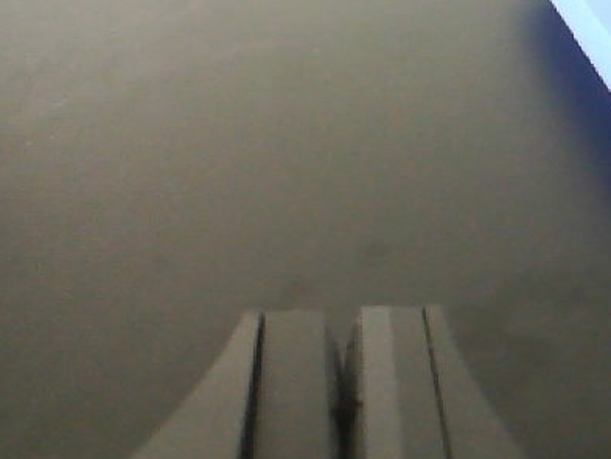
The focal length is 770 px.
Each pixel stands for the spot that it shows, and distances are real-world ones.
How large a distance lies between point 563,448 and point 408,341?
5.98 inches

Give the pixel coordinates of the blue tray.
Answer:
(593, 0)

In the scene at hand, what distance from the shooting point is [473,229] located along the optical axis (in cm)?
30.3

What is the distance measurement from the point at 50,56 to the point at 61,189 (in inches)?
6.24

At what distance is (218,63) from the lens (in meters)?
0.454

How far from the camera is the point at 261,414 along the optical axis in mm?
91

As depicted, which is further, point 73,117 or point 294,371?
point 73,117

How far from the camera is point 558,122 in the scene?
1.114ft

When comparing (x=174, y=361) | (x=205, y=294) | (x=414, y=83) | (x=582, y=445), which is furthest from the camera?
(x=414, y=83)

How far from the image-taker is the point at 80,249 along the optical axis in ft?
1.147

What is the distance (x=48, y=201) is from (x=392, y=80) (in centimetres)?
18.3

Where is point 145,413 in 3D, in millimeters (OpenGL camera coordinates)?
(-55, -63, -275)

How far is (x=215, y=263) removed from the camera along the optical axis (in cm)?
32.3

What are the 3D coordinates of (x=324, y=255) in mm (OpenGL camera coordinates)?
(8, -11, -311)

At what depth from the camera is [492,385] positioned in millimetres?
248

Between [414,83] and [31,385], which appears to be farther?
[414,83]

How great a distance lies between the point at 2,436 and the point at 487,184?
20.7 cm

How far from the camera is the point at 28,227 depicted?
0.370m
